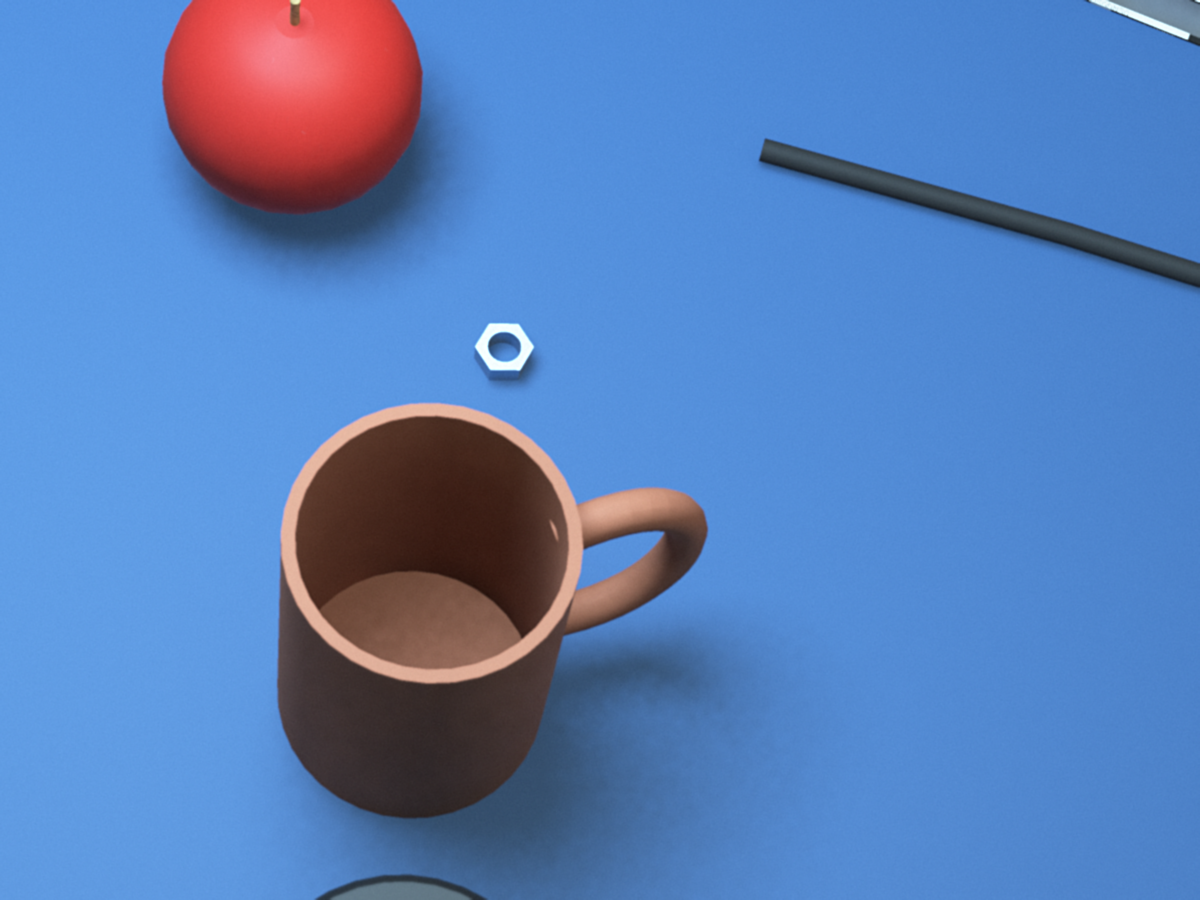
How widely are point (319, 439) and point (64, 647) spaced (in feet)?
0.272

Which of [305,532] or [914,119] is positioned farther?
[914,119]

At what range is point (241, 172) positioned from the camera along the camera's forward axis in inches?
30.20

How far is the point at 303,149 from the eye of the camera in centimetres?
76.1

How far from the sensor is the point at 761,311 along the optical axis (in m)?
0.809

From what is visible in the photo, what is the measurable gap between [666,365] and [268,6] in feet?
0.449

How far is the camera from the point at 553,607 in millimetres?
665

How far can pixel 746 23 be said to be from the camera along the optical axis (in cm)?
84.4

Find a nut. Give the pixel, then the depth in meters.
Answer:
(507, 337), 0.794 meters

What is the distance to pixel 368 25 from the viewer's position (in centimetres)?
76.6

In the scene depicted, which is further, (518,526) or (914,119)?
(914,119)

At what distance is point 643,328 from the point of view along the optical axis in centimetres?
80.3

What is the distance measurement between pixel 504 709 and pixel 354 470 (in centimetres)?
6.3

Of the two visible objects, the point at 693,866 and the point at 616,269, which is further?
the point at 616,269

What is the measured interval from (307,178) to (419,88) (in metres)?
0.039

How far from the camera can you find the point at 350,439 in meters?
0.676

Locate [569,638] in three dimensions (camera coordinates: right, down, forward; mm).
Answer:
(-8, 47, 766)

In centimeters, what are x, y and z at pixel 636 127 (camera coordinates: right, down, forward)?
(1.0, -8.6, 82.7)
